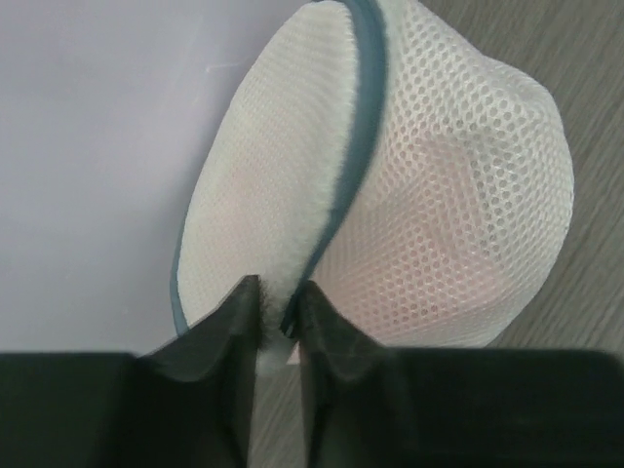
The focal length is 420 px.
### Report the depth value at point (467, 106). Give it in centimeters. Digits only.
13.3

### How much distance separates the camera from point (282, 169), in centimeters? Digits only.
15.3

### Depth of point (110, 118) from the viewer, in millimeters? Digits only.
194

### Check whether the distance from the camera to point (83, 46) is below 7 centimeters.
No.

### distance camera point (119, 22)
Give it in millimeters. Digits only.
175

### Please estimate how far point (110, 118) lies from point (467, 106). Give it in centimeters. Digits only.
15.7

